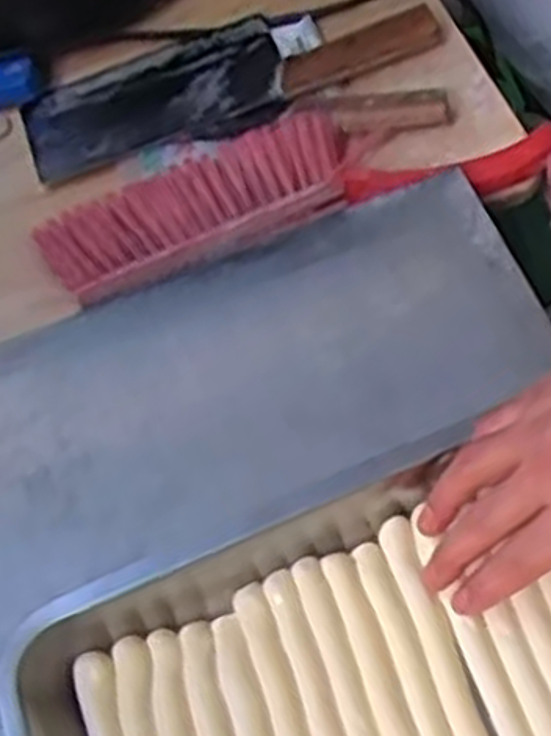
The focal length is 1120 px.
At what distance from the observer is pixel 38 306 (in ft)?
2.526

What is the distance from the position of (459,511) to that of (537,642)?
0.238 feet

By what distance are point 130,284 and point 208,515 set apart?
0.177m

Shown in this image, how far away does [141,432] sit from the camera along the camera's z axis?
2.118 feet

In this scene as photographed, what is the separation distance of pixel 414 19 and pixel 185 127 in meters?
0.181

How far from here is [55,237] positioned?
73.3 centimetres

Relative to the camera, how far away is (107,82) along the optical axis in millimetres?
853

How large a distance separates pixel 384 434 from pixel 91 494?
0.163m

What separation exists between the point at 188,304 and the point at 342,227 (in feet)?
0.352

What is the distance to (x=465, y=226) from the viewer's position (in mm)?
688

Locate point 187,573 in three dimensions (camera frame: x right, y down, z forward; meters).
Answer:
(-0.044, 0.104, 0.569)

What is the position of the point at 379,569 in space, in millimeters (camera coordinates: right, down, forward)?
(53, 102, 559)

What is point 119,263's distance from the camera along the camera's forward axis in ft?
2.419

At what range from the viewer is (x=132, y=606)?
56.8 cm

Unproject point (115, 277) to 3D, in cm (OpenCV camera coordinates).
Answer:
(-9.9, -5.6, 72.6)

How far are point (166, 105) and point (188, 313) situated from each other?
0.204 metres

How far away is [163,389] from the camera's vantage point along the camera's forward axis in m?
0.665

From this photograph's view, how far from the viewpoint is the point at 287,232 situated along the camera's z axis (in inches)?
29.59
